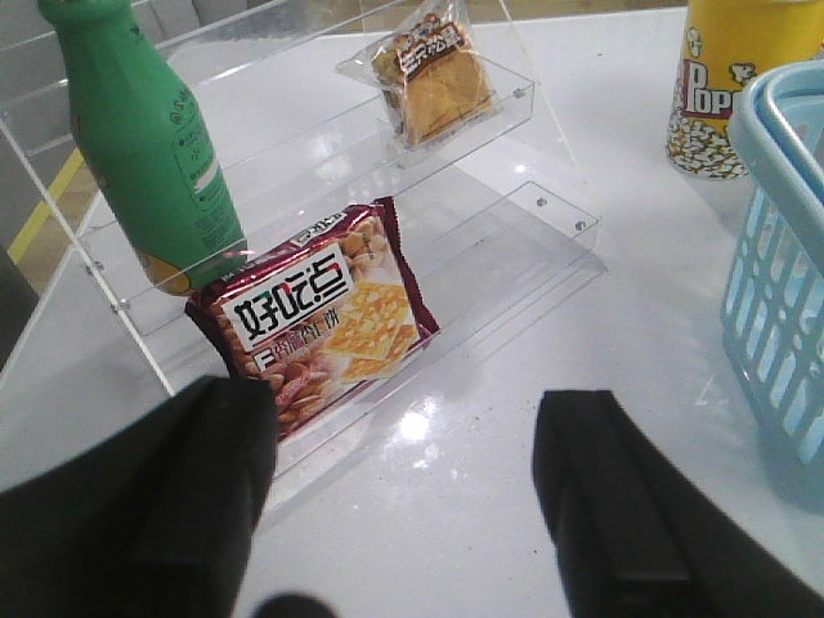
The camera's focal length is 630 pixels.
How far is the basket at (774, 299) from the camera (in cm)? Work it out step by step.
Actual span ≈ 24.4 cm
Edge pixels: (772, 70), (772, 473)
Apparent span = 473 - 70 = 403 px
Depth = focal length × actual span / apparent span = 630 × 24.4 / 403 = 38.1 cm
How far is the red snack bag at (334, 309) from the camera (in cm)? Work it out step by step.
Actual span ≈ 13.5 cm
Edge pixels: (229, 371), (408, 267)
Apparent span = √((408 - 229)² + (371 - 267)²) = 207 px
Depth = focal length × actual span / apparent span = 630 × 13.5 / 207 = 41.1 cm
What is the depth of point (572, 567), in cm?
8.9
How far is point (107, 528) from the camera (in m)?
0.073
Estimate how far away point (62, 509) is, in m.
0.073
